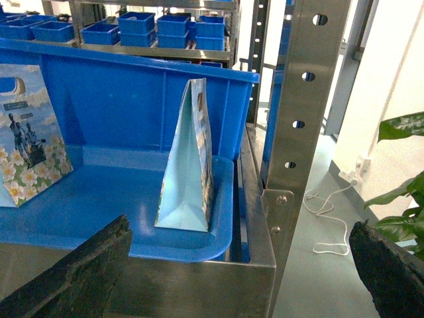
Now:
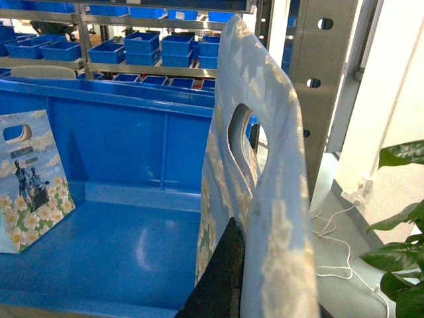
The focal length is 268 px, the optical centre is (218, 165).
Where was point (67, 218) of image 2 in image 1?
[65, 179]
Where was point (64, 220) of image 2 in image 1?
[62, 181]
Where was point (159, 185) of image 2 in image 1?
[158, 149]
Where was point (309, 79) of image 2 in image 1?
[314, 20]
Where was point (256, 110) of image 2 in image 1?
moved
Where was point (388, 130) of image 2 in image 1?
[387, 107]
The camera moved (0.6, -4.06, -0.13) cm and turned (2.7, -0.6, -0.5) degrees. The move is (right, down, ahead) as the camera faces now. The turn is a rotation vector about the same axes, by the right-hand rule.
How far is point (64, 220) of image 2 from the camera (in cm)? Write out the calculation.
In image 1: (62, 181)
Lens distortion: small
Corrected for the turn = (62, 181) rotated by (-2.7, 0.6, 0.5) degrees = (65, 192)
Disparity in y = 192 − 220 = -28 px
Pixels from centre = 192 − 165 = 27 px
Depth = (focal length × move down − pixels from centre × move ahead) ÷ disparity = (268 × (-4.06) − 27 × (-0.13)) ÷ (-28) = (-1088.08 − (-3.51)) ÷ (-28) = -1084.57 ÷ (-28) = 38.7 cm
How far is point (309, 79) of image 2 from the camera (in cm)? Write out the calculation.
In image 1: (314, 20)
Lens distortion: small
Corrected for the turn = (314, 20) rotated by (-2.7, 0.6, 0.5) degrees = (316, 36)
Disparity in y = 36 − 79 = -43 px
Pixels from centre = 36 − 165 = -129 px
Depth = (focal length × move down − pixels from centre × move ahead) ÷ disparity = (268 × (-4.06) − (-129) × (-0.13)) ÷ (-43) = (-1088.08 − 16.77) ÷ (-43) = -1104.85 ÷ (-43) = 25.7 cm
